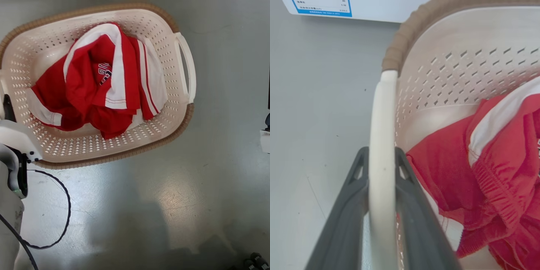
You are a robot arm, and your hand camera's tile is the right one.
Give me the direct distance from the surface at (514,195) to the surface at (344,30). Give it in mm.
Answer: 276 mm.
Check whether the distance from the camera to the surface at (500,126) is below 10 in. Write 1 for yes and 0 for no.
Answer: 1
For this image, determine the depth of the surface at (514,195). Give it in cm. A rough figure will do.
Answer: 17 cm.
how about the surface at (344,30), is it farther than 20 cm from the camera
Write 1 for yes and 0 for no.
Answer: 1
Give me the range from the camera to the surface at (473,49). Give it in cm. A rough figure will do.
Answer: 17 cm.
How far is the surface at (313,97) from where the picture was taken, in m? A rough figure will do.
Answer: 0.26 m.
